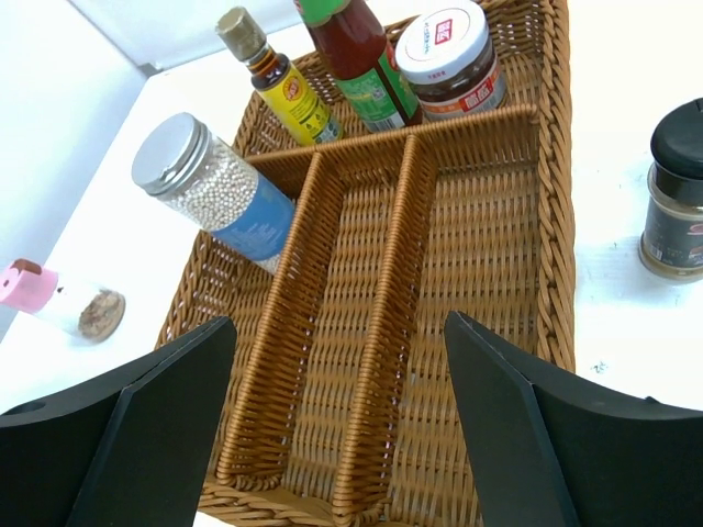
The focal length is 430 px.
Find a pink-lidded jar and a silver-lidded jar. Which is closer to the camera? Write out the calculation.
Pink-lidded jar: pixel (81, 307), depth ~ 45.5 cm
Silver-lidded jar: pixel (183, 165), depth ~ 26.1 cm
Compare the depths: 26.1 < 45.5
Closer: silver-lidded jar
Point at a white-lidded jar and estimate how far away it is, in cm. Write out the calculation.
Location: (445, 52)
Endpoints: (404, 74), (493, 46)
Span in the image = sqrt((493 - 404)**2 + (74 - 46)**2) = 93 px
Actual span ~ 5.9 cm
Depth = focal length * actual span / span in the image = 430 * 5.9 / 93 = 27.3 cm
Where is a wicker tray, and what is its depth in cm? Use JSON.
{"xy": [428, 220], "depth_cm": 33.1}
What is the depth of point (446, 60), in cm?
26.7
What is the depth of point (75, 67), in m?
0.730
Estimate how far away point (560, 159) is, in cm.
24.4
